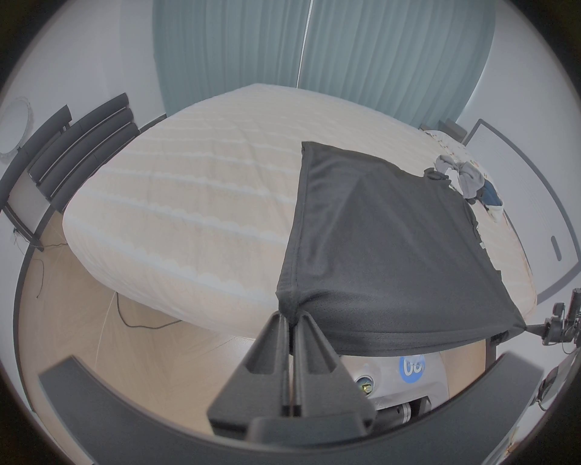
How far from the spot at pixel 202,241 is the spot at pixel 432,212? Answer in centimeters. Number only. 43.5
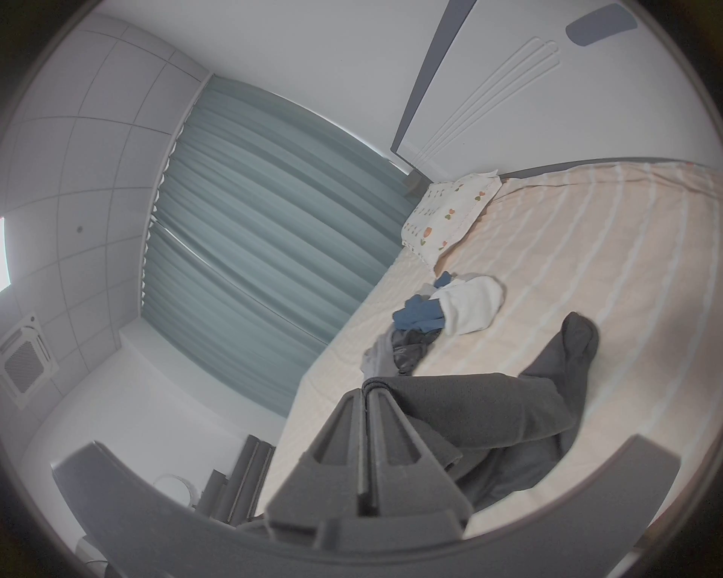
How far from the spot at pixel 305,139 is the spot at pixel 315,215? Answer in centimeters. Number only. 64.5
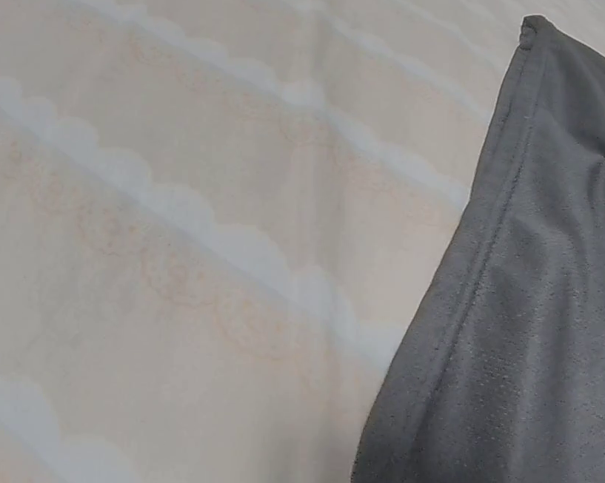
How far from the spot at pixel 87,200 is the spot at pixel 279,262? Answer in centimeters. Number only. 7.0
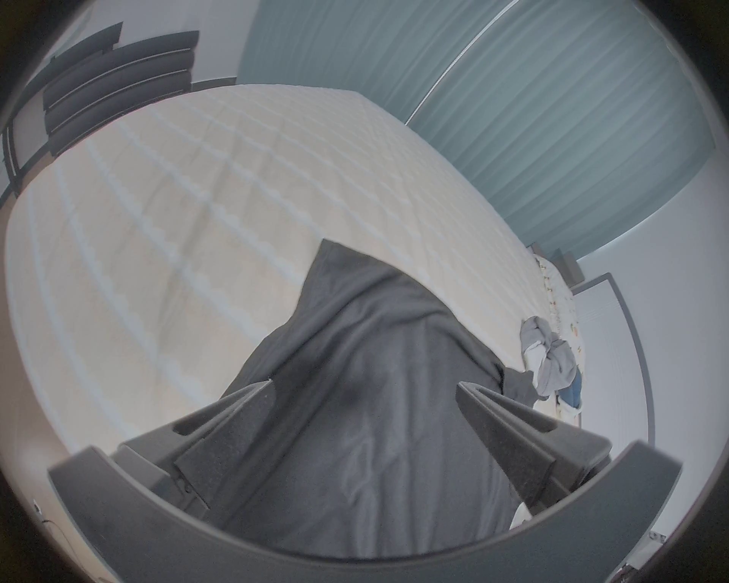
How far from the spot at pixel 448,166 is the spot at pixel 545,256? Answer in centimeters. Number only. 117.4
